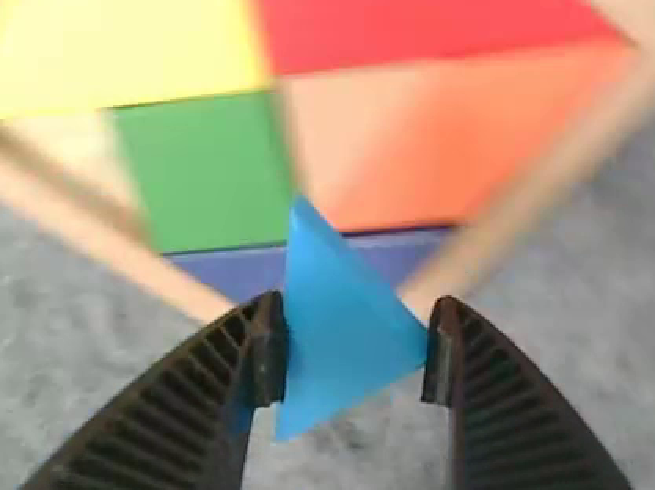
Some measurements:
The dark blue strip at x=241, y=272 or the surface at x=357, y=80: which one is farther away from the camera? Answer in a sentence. The dark blue strip at x=241, y=272 is more distant.
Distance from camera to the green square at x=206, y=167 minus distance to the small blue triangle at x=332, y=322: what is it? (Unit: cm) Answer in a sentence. My estimate is 2.7 cm.
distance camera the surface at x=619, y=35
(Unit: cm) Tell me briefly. 13.5 cm from the camera.
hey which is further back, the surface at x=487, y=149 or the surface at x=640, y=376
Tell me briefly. the surface at x=640, y=376
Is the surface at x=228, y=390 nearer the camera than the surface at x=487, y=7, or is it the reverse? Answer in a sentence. I'd say the surface at x=228, y=390.
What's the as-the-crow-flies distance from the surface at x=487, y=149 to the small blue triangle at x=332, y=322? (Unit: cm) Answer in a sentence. They're about 5.2 cm apart.
